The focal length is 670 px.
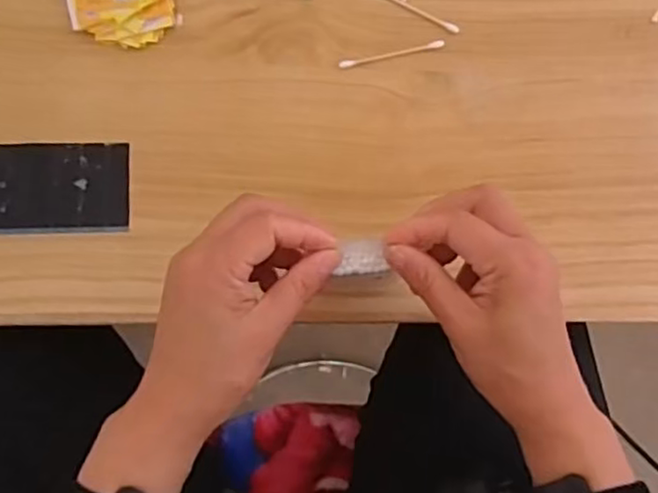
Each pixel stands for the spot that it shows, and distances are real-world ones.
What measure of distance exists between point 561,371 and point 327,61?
0.252 m

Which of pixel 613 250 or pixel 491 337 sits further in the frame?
pixel 613 250

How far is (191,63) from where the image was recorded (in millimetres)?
453

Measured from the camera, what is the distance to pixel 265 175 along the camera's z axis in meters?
0.437

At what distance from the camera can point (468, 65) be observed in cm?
44.5

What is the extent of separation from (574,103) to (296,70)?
18.8cm

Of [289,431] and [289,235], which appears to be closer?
[289,235]

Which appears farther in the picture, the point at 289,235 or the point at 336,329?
the point at 336,329

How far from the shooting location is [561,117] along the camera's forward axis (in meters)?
0.438

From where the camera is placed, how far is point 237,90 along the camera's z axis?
0.449 meters

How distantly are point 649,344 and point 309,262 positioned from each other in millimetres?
750

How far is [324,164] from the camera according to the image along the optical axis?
439 mm

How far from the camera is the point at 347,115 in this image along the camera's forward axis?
445mm

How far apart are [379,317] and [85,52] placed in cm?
26.7

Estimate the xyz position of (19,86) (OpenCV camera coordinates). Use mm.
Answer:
(-208, -108, 452)

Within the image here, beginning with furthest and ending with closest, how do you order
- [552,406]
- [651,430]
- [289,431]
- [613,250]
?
1. [651,430]
2. [289,431]
3. [613,250]
4. [552,406]

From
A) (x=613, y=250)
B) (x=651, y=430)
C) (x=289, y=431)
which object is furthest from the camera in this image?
(x=651, y=430)

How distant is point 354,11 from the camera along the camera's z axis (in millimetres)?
452

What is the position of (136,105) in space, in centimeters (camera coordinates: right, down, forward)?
(-12.9, -9.6, 45.0)

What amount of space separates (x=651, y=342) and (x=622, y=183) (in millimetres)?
575

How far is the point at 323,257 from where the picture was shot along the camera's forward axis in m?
0.342

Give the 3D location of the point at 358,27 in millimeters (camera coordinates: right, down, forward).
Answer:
(20, -150, 451)

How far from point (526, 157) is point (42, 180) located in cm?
32.0
